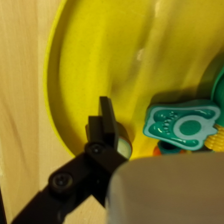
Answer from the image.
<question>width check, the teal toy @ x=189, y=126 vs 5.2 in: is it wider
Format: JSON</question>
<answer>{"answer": false}</answer>
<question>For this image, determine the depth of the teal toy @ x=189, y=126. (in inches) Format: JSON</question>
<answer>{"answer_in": 7.2}</answer>
